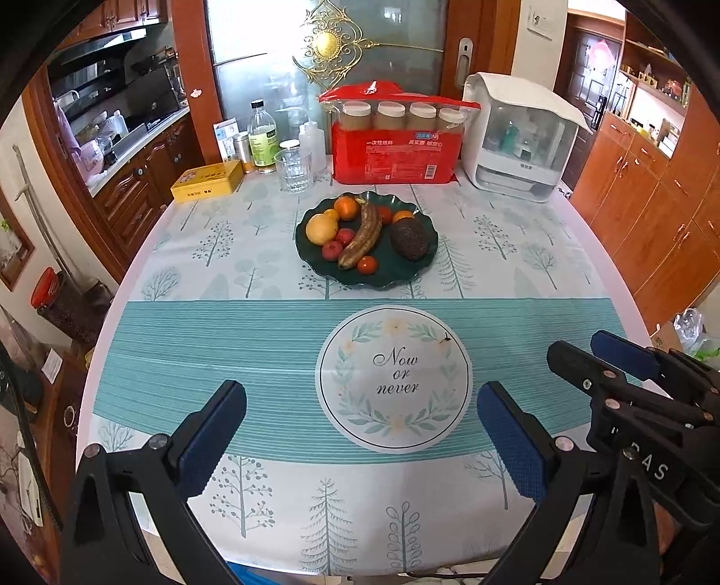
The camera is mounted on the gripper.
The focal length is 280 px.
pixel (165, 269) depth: 45.0 centimetres.
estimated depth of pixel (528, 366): 34.6 centimetres.
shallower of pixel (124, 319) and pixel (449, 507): Pixel (449, 507).
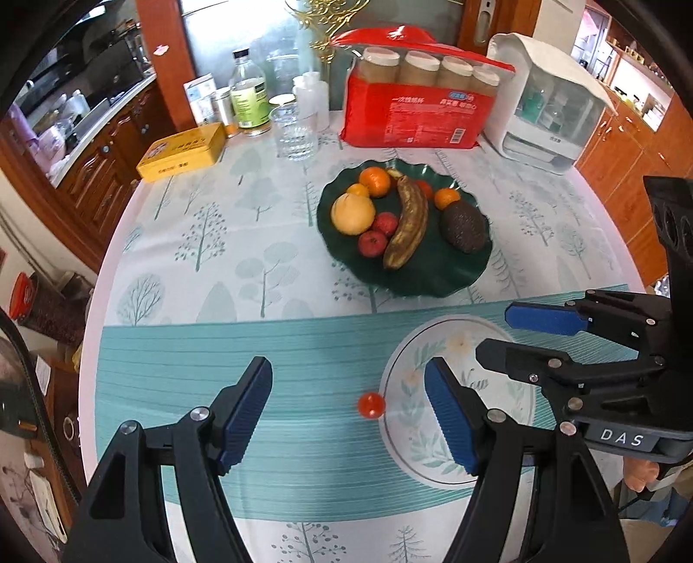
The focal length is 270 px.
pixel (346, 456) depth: 23.5 centimetres.
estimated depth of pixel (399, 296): 31.4 centimetres.
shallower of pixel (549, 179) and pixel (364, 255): Pixel (364, 255).
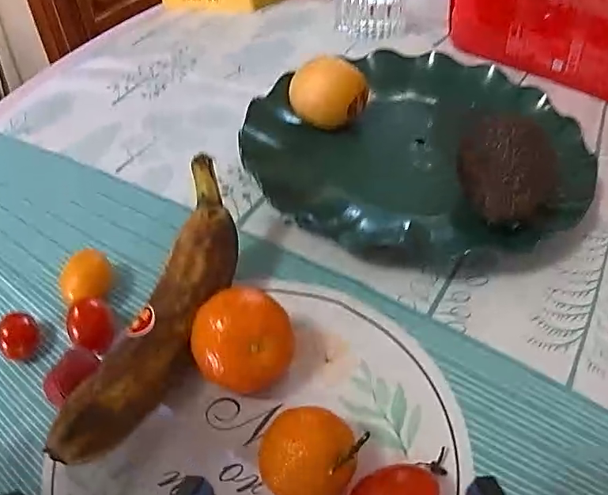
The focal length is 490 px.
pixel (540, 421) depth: 19.6 centimetres.
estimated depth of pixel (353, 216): 27.2 centimetres.
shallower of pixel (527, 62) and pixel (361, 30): Pixel (527, 62).
